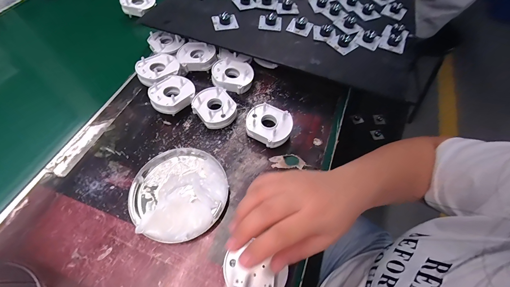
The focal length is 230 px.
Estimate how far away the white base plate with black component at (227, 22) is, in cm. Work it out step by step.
Opposite edges: (213, 25), (236, 19)
Physical span ~ 4.5 cm
Apparent span = sqrt((236 - 213)**2 + (25 - 19)**2) = 24 px
Depth = focal length * physical span / apparent span = 230 * 4.5 / 24 = 43.1 cm
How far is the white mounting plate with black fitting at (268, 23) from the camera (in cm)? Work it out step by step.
Opposite edges: (258, 22), (281, 21)
Physical span ~ 4.4 cm
Apparent span = sqrt((281 - 258)**2 + (22 - 21)**2) = 23 px
Depth = focal length * physical span / apparent span = 230 * 4.4 / 23 = 44.0 cm
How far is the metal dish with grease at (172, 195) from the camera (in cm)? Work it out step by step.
Opposite edges: (128, 195), (228, 195)
Physical span ~ 13.6 cm
Apparent span = 228 - 128 = 100 px
Depth = focal length * physical span / apparent span = 230 * 13.6 / 100 = 31.3 cm
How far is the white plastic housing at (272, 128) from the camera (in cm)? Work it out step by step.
Opposite edges: (246, 116), (290, 133)
Physical span ~ 7.5 cm
Apparent span = sqrt((290 - 246)**2 + (133 - 116)**2) = 47 px
Depth = focal length * physical span / apparent span = 230 * 7.5 / 47 = 36.7 cm
